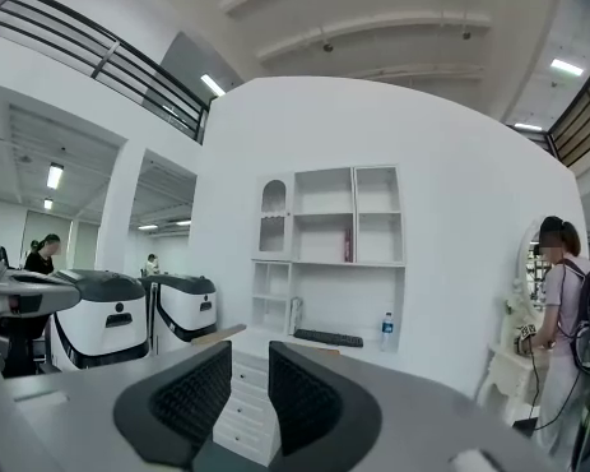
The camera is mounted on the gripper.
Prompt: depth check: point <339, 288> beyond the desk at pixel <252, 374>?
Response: Yes.

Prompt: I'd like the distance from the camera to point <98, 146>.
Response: 1.53 m.

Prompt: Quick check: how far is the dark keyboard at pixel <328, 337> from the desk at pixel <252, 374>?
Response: 0.57 m.

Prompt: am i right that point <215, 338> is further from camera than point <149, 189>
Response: No.

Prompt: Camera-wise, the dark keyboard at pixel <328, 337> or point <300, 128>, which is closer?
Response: The dark keyboard at pixel <328, 337>.

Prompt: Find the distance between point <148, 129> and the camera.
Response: 1.56 m.

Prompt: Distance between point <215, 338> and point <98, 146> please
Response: 2.68 m.

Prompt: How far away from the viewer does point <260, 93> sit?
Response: 2.09 m.

